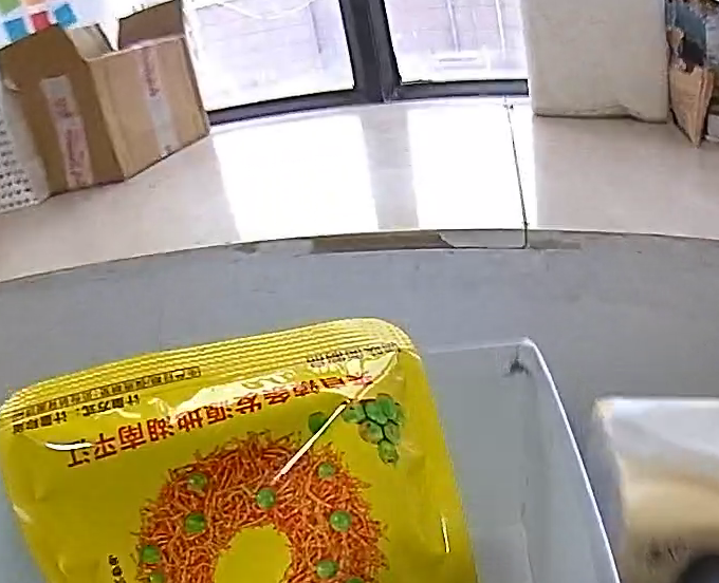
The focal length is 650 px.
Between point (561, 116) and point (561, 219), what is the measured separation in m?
0.352

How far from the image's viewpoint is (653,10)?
2.074ft

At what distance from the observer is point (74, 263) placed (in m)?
0.496

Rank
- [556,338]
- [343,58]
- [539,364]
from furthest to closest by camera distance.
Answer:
[343,58] → [556,338] → [539,364]

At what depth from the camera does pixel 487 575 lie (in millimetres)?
317

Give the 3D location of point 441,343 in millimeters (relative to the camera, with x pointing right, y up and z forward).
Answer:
(57, -35, 451)

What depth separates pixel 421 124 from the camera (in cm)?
74.3

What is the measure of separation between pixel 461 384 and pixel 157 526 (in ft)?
0.739

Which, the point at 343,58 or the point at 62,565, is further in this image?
the point at 343,58

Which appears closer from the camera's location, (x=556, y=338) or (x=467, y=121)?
(x=556, y=338)

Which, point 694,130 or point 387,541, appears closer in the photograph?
point 387,541

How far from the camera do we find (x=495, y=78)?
0.905 m

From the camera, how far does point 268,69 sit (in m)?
0.970

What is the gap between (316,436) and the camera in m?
0.114

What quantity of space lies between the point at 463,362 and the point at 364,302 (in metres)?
0.151

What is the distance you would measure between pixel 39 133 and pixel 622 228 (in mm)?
664

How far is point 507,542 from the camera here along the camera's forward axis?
0.336 m

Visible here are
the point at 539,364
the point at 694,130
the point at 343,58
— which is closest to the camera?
the point at 539,364

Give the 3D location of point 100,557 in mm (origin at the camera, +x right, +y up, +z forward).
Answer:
(-45, -45, 100)

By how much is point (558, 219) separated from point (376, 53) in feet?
1.886

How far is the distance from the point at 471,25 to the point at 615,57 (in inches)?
10.99

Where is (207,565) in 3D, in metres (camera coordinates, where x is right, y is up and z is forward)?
(-0.026, -0.046, 0.101)

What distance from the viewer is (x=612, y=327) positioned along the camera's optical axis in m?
0.420
